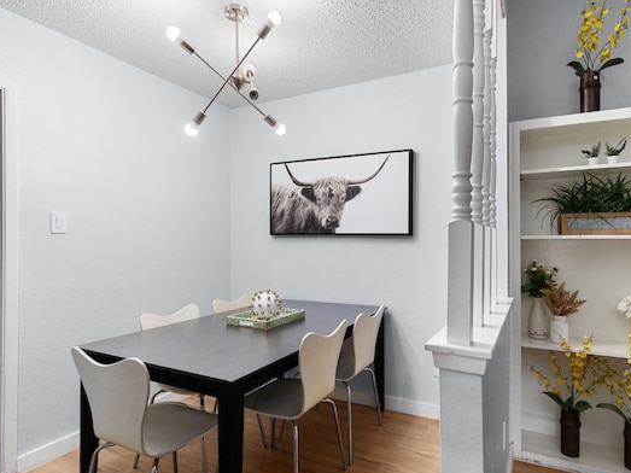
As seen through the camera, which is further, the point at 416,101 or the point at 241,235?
the point at 241,235

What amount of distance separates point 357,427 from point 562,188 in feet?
6.29

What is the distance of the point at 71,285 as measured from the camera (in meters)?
2.40

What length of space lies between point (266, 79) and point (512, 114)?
1.68 m

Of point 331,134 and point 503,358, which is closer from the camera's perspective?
point 503,358

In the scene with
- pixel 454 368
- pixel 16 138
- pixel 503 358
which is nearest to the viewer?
pixel 454 368

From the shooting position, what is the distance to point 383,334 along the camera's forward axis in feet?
9.23

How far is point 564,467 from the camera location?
2012 mm

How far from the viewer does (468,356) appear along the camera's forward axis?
977mm

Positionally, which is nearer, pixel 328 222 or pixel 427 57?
pixel 427 57

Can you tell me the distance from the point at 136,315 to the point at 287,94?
6.53ft

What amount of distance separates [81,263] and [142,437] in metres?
1.41

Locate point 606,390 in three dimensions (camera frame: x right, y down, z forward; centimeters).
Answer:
(160, 84, 211)

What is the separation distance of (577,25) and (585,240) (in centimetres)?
123

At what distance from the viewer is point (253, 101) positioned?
3.42 meters

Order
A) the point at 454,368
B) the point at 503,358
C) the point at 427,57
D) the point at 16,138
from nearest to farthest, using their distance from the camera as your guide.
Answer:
the point at 454,368 → the point at 503,358 → the point at 16,138 → the point at 427,57

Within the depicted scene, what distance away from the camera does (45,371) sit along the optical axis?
227 centimetres

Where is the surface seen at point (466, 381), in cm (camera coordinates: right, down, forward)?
(39, 37, 101)

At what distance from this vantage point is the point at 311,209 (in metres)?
3.13

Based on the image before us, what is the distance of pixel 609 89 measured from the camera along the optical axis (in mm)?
2112

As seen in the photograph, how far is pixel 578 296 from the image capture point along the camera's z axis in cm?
219

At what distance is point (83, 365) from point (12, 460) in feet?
3.82

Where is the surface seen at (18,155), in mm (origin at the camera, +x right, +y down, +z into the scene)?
(-1533, -422, 2151)
